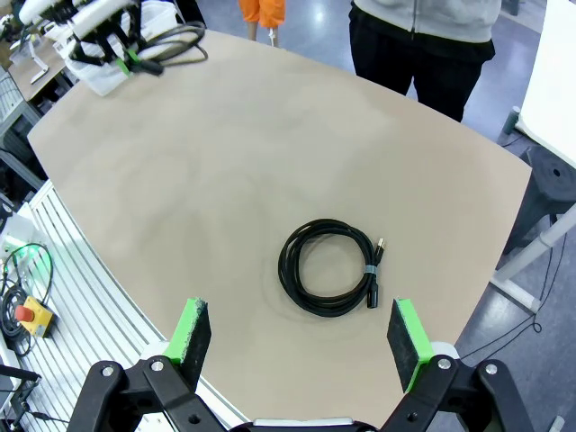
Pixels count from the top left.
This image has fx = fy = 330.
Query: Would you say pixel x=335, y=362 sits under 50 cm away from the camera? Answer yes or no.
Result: Yes
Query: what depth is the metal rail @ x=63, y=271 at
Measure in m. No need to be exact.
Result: It's 0.70 m away.
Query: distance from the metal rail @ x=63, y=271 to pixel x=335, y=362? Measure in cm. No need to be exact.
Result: Just about 72 cm.
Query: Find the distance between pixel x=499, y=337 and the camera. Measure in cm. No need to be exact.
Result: Somewhere near 109 cm.
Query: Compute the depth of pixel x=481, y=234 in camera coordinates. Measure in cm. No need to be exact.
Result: Around 44 cm.
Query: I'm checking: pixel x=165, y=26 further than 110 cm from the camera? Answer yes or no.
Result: No
